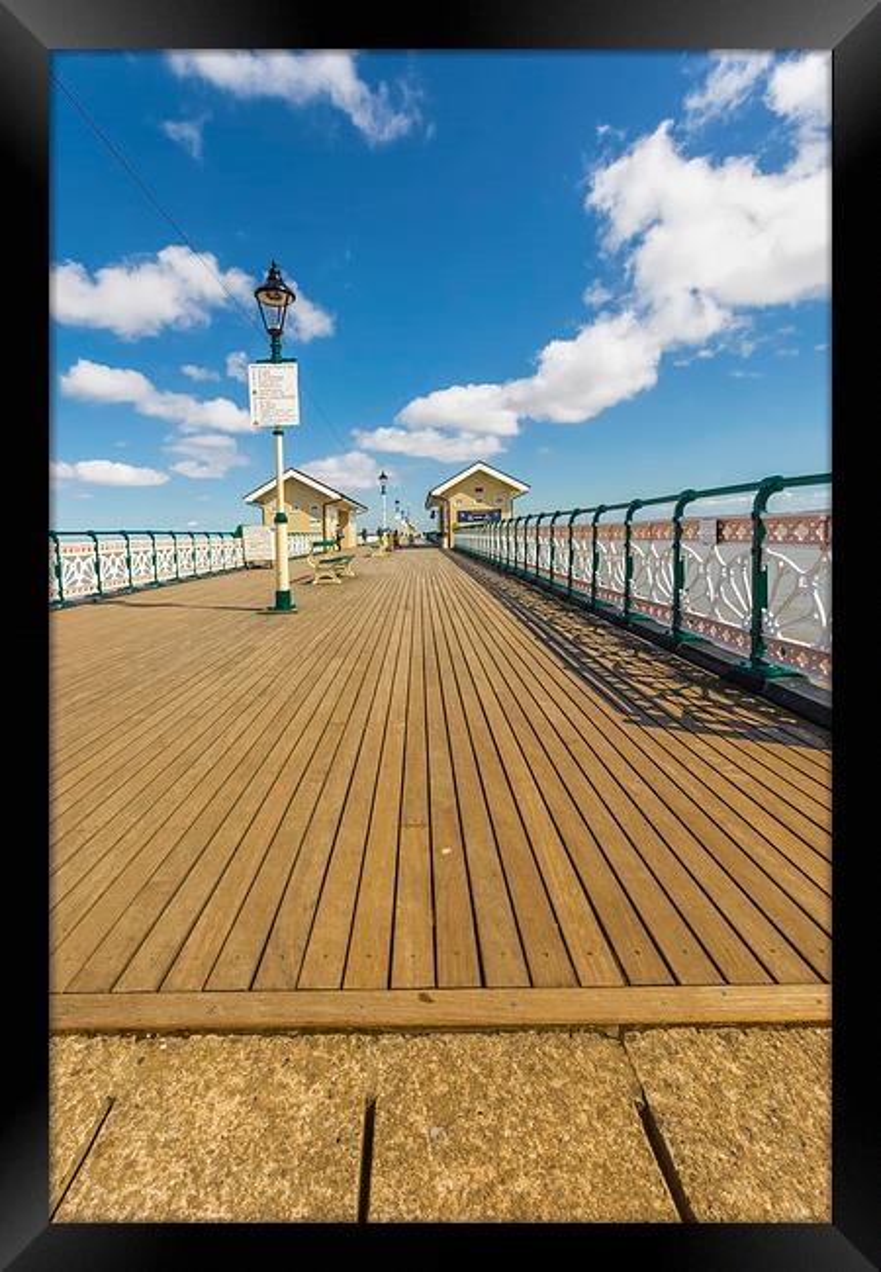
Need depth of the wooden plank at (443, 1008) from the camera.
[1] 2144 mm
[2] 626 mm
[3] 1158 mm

[3]

